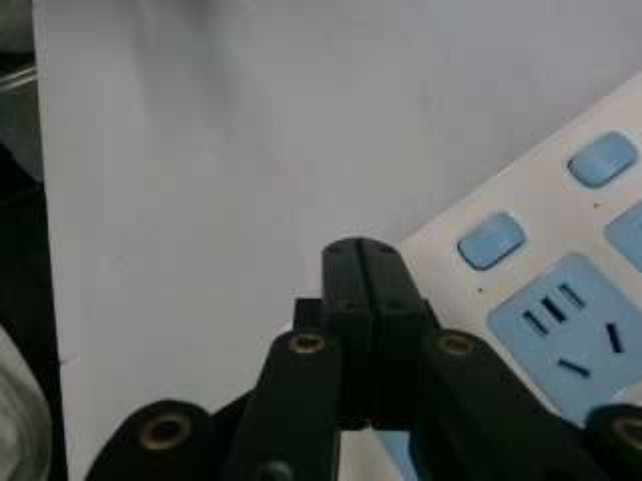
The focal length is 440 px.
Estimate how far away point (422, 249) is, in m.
0.131
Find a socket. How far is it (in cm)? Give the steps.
Position in the image: (576, 335)
Edges: (530, 376), (625, 296)
Size in pixels = √((625 − 530)² + (376 − 296)²) = 124 px
Real size ≈ 3.4 cm
Depth = focal length × real size / size in pixels = 440 × 3.4 / 124 = 12.1 cm
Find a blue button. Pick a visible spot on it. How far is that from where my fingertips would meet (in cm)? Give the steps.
Where the fingertips would meet: pixel (346, 265), depth ≈ 11.2 cm
Blue button: pixel (608, 155), depth ≈ 12.8 cm
Ahead = object depth − fingertip depth = 12.8 − 11.2 = 1.6 cm
Right of the fingertips ≈ 7.9 cm
Down from the fingertips ≈ -3.2 cm
Straight-line distance = √(ahead² + right² + down²) = √(1.6² + 7.9² + (-3.2)²) = 8.7 cm
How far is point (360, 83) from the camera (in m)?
0.190
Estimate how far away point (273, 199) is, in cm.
17.9
